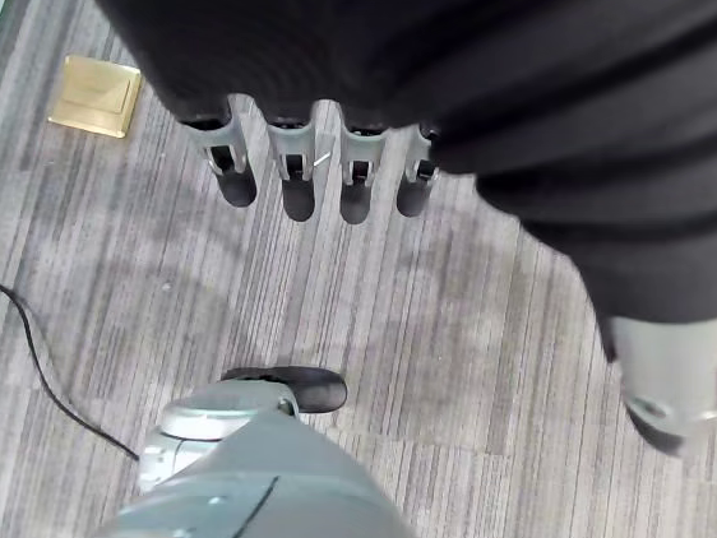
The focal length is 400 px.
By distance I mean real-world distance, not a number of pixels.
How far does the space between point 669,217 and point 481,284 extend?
21.71 inches

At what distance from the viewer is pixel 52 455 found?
531 mm

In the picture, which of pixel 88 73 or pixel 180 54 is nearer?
pixel 180 54

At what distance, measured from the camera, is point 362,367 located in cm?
56.9

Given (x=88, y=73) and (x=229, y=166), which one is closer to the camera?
(x=229, y=166)

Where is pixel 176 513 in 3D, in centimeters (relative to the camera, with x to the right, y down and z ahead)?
(-4.3, 5.8, 9.0)

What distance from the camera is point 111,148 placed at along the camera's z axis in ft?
1.89

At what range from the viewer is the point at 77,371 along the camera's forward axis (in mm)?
545

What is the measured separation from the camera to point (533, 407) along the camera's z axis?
582 mm

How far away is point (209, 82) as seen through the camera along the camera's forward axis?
8.3 centimetres

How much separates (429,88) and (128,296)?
60.2 centimetres

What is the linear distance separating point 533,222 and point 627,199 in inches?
0.87

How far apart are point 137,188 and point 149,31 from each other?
58.1 centimetres

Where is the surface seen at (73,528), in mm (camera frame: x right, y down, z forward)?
(-398, 363, 526)

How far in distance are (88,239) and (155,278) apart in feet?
0.35

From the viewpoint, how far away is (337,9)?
0.195 feet

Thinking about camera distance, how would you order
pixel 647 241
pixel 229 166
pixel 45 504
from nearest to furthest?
pixel 647 241, pixel 229 166, pixel 45 504

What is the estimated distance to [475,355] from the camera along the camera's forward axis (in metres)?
0.58

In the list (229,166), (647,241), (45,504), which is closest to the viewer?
(647,241)

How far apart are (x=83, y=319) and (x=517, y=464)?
654 mm

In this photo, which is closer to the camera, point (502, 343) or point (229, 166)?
point (229, 166)

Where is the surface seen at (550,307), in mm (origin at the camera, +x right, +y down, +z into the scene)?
(284, 59, 598)

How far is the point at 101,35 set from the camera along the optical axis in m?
0.59
